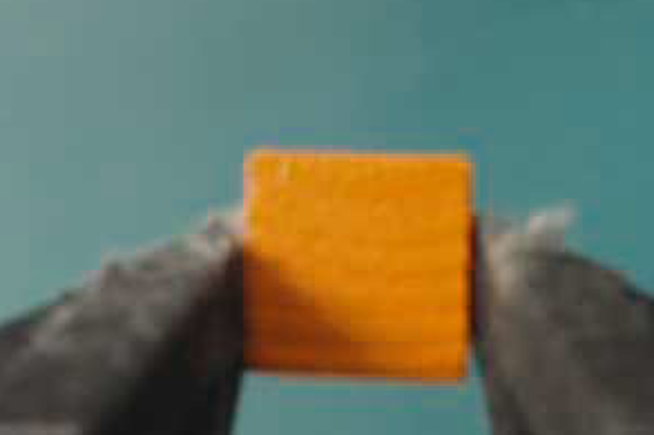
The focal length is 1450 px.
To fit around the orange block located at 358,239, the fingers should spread 2.2 centimeters.
